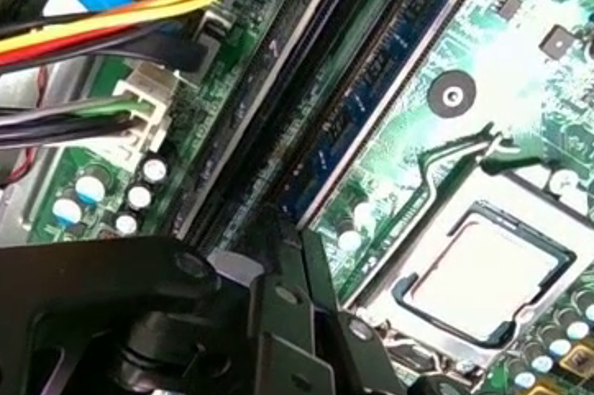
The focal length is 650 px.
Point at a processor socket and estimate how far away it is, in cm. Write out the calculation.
Position in the image: (496, 249)
Edges: (415, 339), (546, 195)
Size in pixels = √((546 - 415)² + (339 - 195)²) = 195 px
Physical size ≈ 5.4 cm
Depth = focal length × physical size / size in pixels = 650 × 5.4 / 195 = 18.0 cm
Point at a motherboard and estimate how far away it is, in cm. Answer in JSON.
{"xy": [511, 131], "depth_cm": 16.6}
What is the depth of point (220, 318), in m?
0.118
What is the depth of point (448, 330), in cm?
19.4
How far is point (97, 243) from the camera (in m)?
0.111
